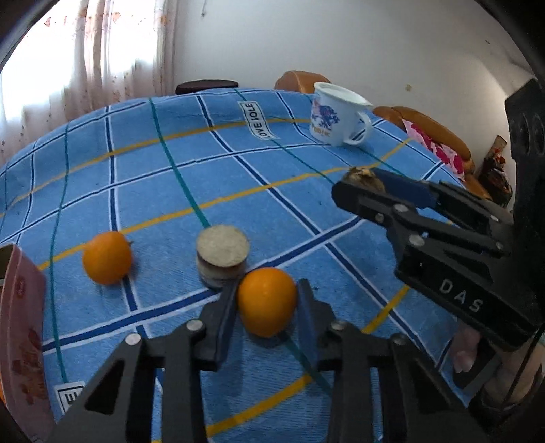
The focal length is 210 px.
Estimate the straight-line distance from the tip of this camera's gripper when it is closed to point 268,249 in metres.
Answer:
0.035

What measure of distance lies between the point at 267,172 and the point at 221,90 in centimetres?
21.3

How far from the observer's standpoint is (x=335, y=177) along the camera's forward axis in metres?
0.242

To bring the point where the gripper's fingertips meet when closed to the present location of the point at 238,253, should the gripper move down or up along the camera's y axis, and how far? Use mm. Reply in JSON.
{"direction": "up", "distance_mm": 23}

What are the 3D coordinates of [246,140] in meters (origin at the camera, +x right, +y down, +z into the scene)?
(-0.030, -0.135, 0.282)

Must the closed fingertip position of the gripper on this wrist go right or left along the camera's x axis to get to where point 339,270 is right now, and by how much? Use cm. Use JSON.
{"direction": "right", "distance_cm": 5.6}

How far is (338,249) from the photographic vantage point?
165 mm

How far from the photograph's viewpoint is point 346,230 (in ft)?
0.591

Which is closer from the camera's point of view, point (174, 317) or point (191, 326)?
point (191, 326)

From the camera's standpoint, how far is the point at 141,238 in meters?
0.146

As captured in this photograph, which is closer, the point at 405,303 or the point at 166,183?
the point at 405,303

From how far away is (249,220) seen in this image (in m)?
0.175

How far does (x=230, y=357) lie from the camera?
0.337 ft

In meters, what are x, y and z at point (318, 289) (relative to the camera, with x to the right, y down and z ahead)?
(0.036, 0.039, 0.140)

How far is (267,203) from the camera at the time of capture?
191 millimetres

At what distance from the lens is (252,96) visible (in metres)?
0.309

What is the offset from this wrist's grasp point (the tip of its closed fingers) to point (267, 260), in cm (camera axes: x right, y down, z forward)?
(0.1, -1.5, 2.1)

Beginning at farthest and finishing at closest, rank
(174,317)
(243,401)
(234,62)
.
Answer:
1. (234,62)
2. (174,317)
3. (243,401)

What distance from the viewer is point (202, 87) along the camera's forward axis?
1451 mm

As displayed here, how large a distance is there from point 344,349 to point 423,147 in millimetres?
419

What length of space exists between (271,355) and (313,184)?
17.8 cm

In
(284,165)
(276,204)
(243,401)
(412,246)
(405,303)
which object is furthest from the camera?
(284,165)

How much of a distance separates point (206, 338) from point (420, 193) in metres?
0.153

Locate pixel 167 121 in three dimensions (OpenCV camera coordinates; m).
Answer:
(-0.146, -0.165, 0.250)

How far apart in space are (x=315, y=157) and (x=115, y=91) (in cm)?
160.7

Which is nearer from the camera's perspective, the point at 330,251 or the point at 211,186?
the point at 330,251

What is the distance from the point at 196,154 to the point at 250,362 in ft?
0.759
